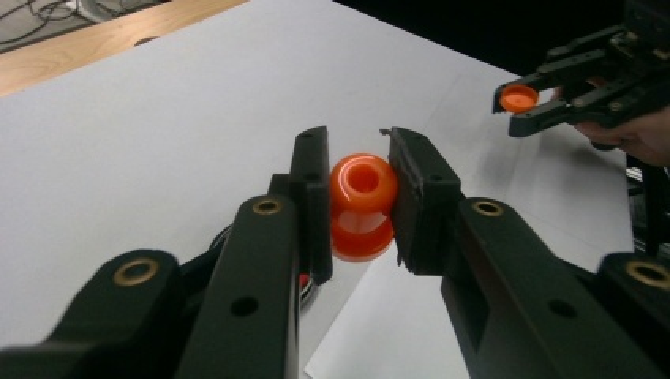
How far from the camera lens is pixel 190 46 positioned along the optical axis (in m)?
0.364

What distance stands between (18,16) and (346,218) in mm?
2168

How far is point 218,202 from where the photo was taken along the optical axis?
24.2 centimetres

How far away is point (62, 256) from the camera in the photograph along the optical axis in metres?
0.198

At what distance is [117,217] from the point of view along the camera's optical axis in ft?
0.725

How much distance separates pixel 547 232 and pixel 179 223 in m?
0.281

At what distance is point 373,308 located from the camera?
0.210m

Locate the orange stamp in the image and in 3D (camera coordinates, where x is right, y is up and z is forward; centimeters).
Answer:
[362, 207], at (0.8, -0.5, 9.5)

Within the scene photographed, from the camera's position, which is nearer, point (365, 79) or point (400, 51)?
point (365, 79)

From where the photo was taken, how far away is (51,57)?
344 mm

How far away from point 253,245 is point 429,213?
41 mm

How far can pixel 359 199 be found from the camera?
9.5 cm

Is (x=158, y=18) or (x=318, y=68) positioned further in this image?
(x=158, y=18)

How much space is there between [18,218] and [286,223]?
23.2 cm

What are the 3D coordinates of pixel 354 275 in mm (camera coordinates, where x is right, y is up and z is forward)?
(13, -56, 223)

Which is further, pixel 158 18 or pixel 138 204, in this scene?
pixel 158 18

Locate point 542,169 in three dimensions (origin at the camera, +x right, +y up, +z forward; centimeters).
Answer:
(20.2, 2.0, 33.2)

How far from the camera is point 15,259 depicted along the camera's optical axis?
19.3cm
